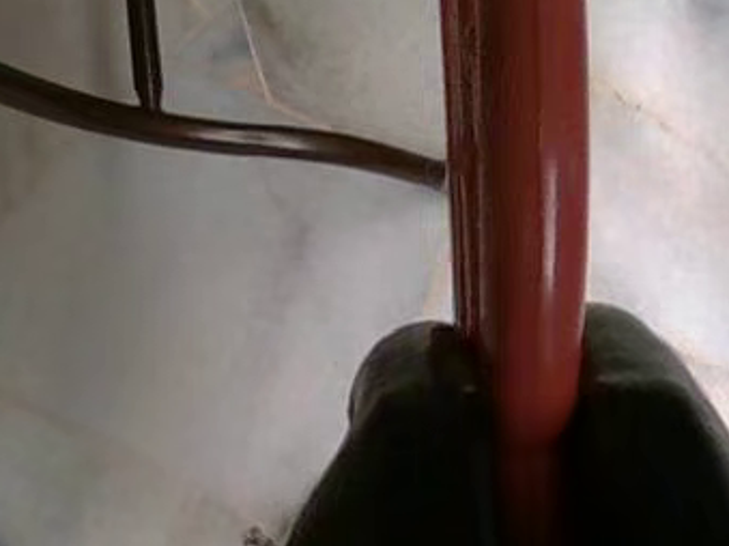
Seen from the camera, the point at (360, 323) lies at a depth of 65 cm.
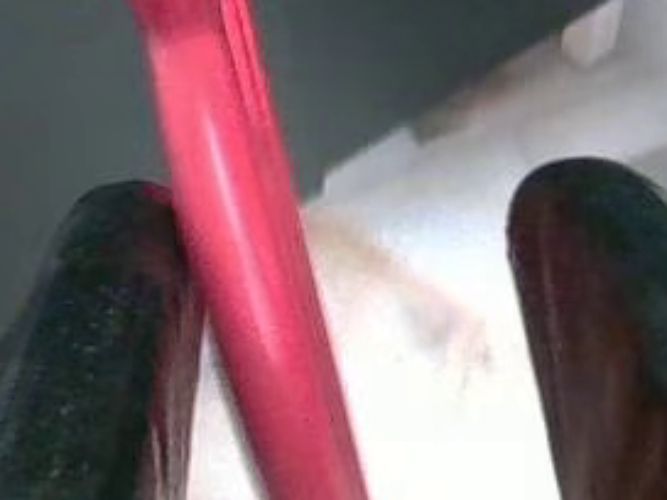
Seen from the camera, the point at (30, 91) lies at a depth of 49 cm.
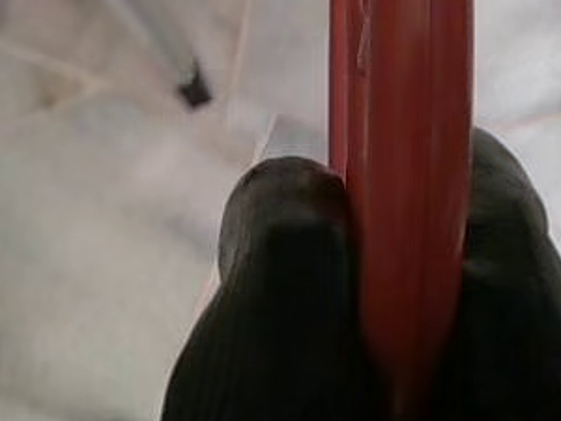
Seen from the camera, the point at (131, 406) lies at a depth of 74 cm.
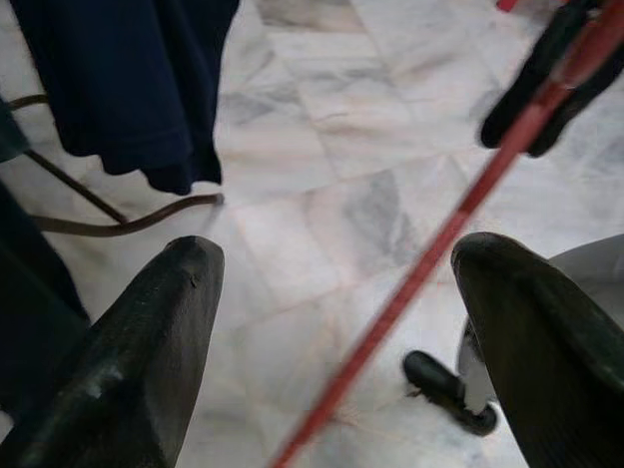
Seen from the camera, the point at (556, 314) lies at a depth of 6 cm.
